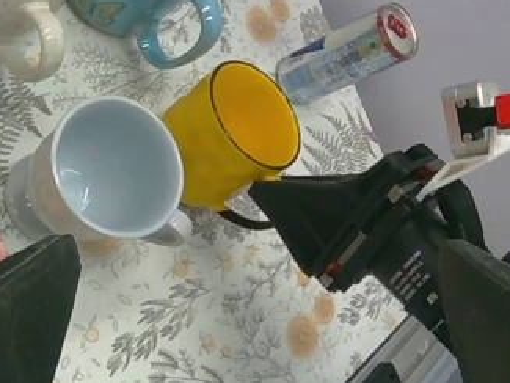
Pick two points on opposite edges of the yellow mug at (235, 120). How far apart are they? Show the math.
True size ≈ 11.0 cm
Edges: (201, 206), (257, 69)
Apparent size = √((257 − 201)² + (206 − 69)²) = 148 px
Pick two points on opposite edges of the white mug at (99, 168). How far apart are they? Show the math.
True size ≈ 8.4 cm
Edges: (95, 240), (103, 97)
Apparent size = √((103 − 95)² + (240 − 97)²) = 143 px
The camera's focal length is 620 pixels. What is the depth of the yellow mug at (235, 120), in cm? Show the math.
Depth = focal length × true size ÷ apparent size = 620 × 11.0 ÷ 148 = 46.1 cm
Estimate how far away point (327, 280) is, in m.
0.395
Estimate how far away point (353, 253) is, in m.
0.377
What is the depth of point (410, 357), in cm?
65.6
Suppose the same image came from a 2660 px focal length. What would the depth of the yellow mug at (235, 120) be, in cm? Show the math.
Depth = focal length × true size ÷ apparent size = 2660 × 11.0 ÷ 148 = 197.7 cm
